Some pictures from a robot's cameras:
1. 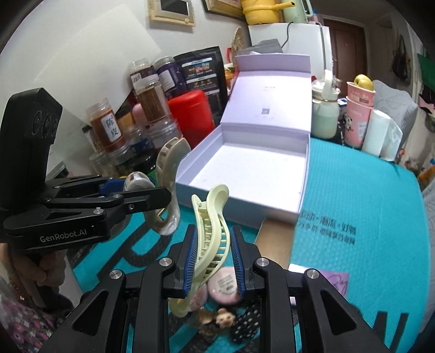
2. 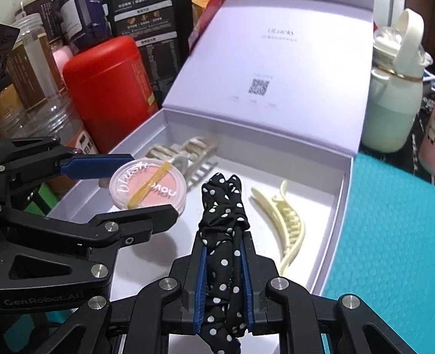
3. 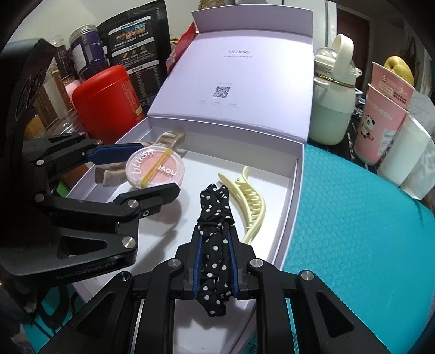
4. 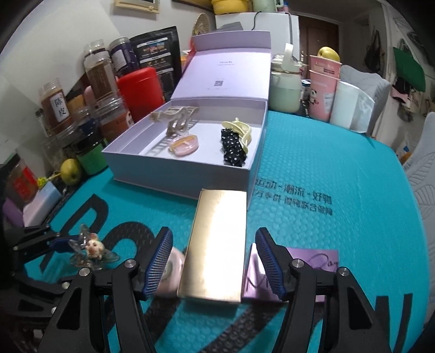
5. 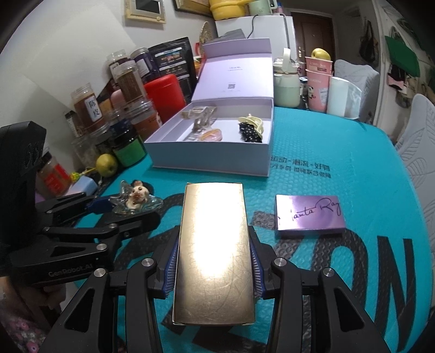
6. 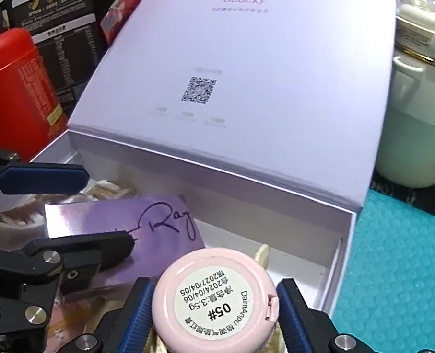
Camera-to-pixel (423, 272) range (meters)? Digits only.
0.154
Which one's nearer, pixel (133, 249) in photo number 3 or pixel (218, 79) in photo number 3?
pixel (133, 249) in photo number 3
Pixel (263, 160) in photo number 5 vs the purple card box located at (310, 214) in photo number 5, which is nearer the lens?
purple card box located at (310, 214) in photo number 5
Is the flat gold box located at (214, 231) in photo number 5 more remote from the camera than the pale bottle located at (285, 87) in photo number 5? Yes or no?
no
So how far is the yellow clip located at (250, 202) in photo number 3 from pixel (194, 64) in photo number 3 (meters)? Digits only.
0.226
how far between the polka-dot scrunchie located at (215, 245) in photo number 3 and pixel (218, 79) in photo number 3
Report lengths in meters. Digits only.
0.204
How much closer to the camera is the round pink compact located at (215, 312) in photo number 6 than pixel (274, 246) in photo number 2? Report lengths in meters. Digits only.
0.097
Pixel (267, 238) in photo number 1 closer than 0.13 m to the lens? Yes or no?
no
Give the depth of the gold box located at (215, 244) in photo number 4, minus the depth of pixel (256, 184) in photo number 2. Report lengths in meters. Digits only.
-0.123
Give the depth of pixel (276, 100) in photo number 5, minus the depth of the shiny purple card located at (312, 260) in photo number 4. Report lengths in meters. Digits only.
0.316
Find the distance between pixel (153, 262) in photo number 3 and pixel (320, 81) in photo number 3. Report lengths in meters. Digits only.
0.303
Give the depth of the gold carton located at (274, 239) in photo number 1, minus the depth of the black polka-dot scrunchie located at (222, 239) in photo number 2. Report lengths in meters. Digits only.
0.072
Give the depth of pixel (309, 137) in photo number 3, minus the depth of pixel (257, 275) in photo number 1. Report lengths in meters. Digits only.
0.168
